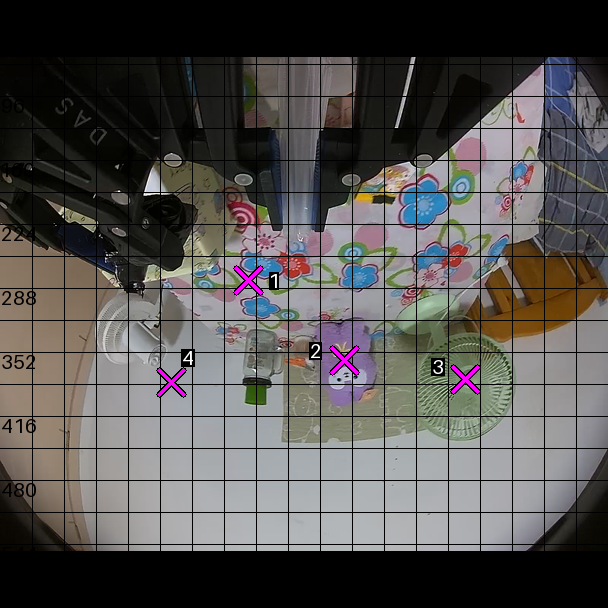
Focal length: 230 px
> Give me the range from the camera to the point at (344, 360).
505 millimeters
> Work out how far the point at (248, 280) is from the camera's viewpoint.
422 millimeters
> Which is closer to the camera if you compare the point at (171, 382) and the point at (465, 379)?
The point at (465, 379)
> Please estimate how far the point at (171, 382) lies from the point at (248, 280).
595 millimeters
